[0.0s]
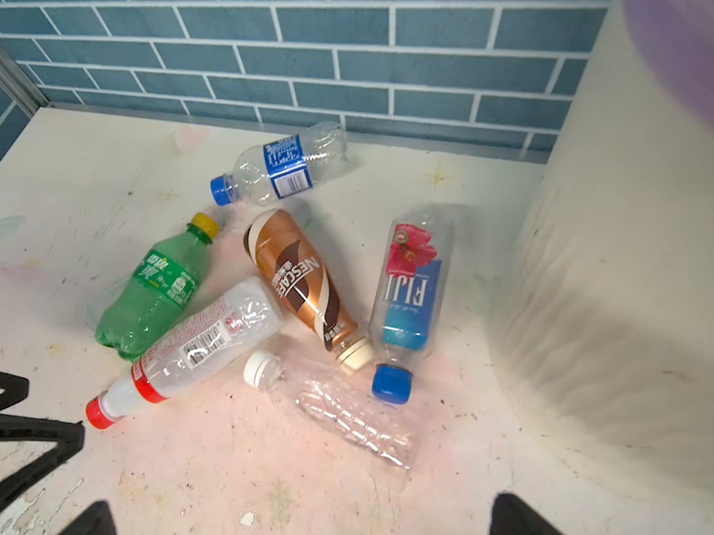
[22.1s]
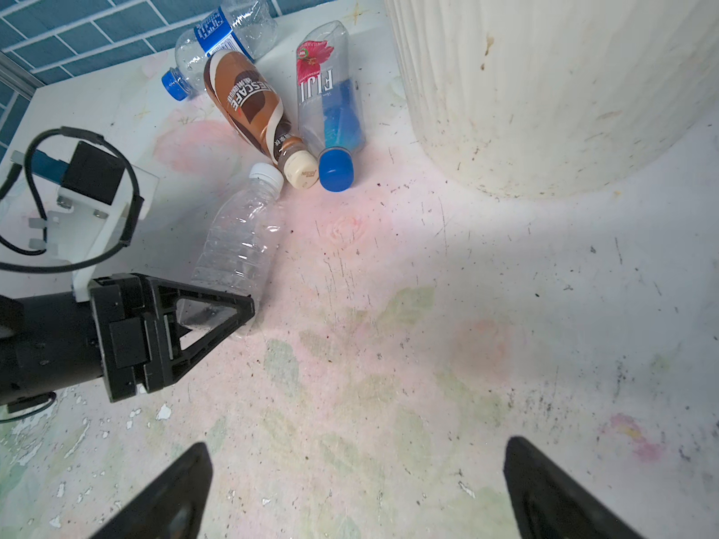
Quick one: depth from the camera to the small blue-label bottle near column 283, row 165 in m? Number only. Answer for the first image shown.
0.409
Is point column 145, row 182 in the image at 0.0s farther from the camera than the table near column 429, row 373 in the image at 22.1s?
yes
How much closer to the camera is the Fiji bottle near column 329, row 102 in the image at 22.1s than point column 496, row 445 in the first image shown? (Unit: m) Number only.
0.054
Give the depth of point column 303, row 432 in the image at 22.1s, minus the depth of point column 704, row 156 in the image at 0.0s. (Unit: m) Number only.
0.117
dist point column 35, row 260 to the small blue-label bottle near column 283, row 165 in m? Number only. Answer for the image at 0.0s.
0.354
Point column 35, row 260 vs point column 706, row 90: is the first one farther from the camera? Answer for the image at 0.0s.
yes
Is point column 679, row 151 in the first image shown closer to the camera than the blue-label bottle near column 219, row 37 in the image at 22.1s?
yes
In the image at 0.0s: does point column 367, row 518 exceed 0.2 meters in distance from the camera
yes
